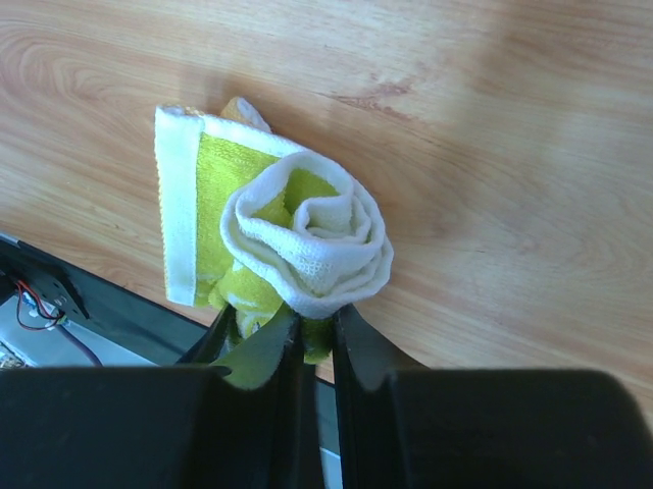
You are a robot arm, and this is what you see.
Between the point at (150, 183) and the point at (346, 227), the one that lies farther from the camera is the point at (150, 183).
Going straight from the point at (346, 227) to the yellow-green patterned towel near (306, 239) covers 1.7 cm.
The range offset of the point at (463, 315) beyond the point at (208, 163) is 2.3 cm.
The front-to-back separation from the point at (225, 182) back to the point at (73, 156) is 6.5 cm.
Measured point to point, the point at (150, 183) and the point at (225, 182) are 7.4 cm apart.
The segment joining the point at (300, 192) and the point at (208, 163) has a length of 3.6 cm.
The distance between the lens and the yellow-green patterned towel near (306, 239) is 11.3 cm.
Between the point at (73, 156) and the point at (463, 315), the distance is 21.3 cm.
